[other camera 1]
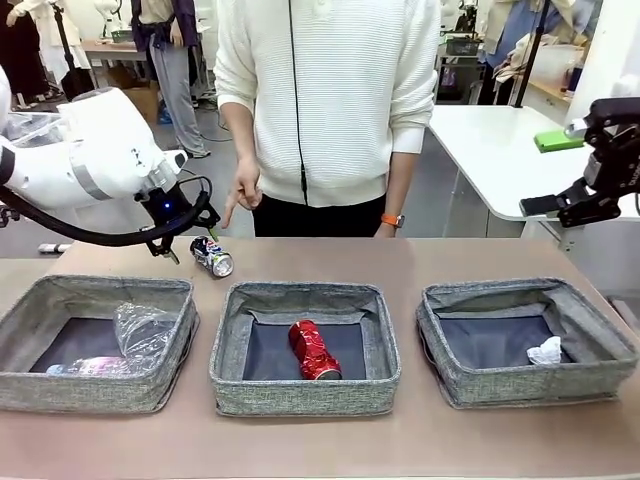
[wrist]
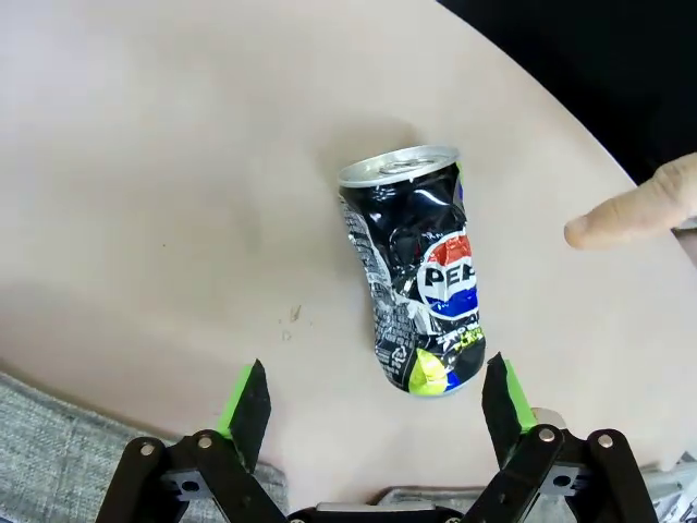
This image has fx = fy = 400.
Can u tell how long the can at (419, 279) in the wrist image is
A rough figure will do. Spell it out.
four inches
